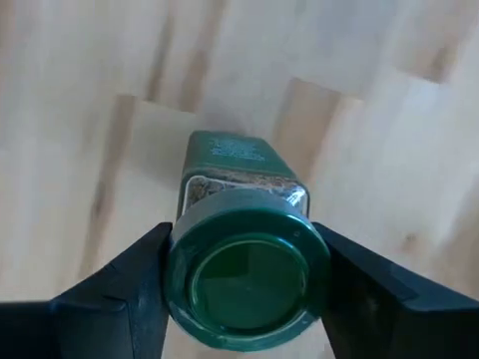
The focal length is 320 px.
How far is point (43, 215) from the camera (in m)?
0.188
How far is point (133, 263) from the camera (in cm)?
7.5
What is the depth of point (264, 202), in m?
0.080
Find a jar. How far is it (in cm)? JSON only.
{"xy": [247, 270], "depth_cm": 8.0}
